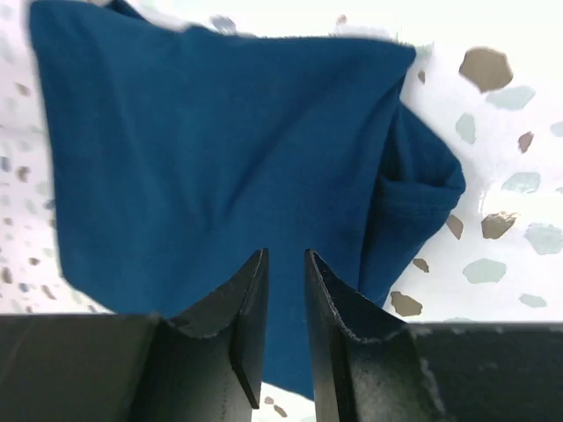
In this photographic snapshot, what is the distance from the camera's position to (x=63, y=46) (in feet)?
0.64

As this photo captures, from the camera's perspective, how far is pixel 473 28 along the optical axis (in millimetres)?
140

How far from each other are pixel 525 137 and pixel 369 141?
66mm

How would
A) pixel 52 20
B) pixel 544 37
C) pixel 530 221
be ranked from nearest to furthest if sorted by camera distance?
pixel 544 37
pixel 530 221
pixel 52 20

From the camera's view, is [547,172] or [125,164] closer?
[547,172]

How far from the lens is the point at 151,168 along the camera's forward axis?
0.20 metres

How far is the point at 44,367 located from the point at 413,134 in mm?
156

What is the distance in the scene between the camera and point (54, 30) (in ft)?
0.63

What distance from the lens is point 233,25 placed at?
177 mm

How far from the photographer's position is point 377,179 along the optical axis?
0.16 meters

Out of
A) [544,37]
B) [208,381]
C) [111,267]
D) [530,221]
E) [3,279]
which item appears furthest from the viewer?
[3,279]

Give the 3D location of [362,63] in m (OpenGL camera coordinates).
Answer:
(0.032, 0.065, -0.147)

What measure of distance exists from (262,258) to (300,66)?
0.09 metres

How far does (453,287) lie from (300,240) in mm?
87

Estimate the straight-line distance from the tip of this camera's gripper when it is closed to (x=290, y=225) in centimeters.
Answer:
3.1

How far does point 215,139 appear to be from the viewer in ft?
0.58

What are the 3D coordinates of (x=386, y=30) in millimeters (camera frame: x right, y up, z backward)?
(43, 83, -152)

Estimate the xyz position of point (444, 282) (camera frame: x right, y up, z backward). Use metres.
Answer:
(0.084, -0.036, -0.186)

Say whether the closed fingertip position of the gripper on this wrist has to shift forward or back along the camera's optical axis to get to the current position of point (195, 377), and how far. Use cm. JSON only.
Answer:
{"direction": "back", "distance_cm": 10.8}

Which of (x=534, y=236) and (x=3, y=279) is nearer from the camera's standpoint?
(x=534, y=236)

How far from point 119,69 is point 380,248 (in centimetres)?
16.4

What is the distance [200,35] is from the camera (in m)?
0.16

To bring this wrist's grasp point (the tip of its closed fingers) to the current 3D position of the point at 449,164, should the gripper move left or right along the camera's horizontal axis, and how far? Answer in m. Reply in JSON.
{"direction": "right", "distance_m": 0.073}

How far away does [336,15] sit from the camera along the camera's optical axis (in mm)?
157

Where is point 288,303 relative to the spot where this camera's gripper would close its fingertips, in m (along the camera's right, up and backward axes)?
(0.002, -0.033, -0.053)

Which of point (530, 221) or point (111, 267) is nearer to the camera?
point (530, 221)

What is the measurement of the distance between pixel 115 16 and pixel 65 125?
3.09 inches
